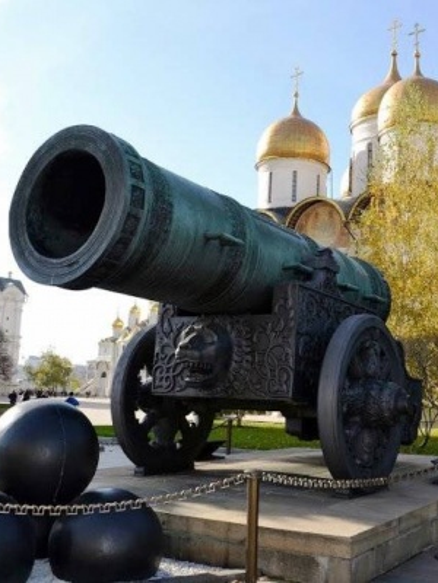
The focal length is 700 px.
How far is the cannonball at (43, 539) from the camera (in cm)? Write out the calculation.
Endpoints: (39, 515), (43, 559)
Real size ≈ 25.9 cm
Size in pixels = √((43 - 39)² + (559 - 515)²) = 44 px
Depth = focal length × real size / size in pixels = 700 × 25.9 / 44 = 412.0 cm
